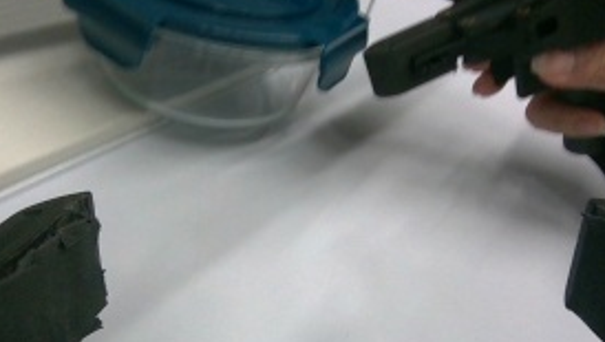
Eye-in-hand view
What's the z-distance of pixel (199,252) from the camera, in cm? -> 21.7 cm.
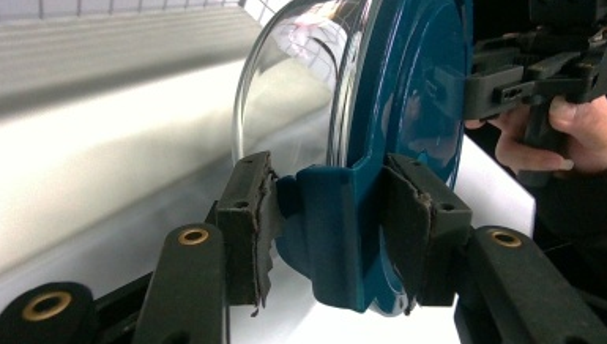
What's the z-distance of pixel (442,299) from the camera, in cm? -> 7.9 cm.
